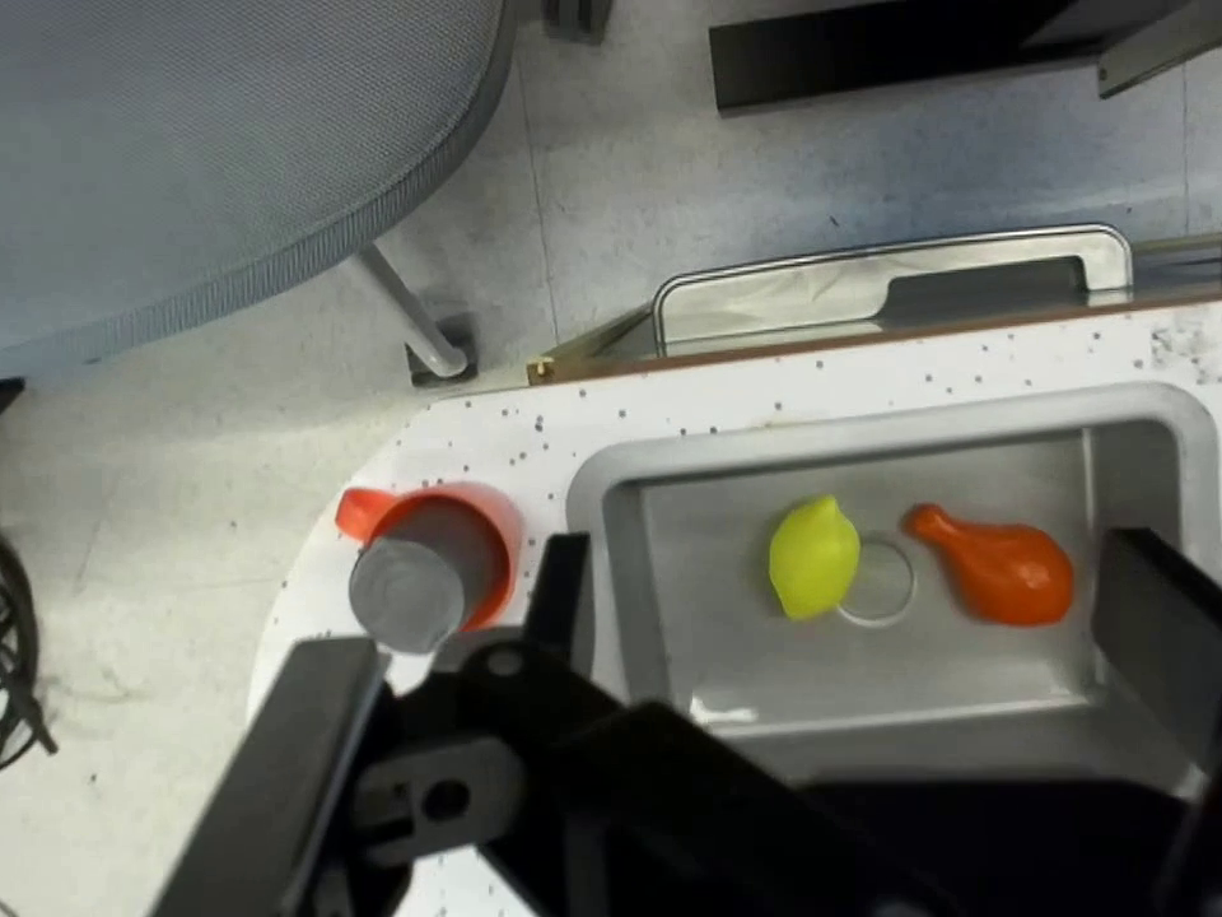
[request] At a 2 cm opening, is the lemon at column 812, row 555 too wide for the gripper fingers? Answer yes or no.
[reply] yes
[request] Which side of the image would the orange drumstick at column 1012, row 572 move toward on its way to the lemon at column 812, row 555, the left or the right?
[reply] left
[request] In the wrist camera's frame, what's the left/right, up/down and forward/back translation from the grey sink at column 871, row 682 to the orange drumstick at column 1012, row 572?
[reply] 5.2 cm to the right / 5.7 cm up / 4.4 cm back
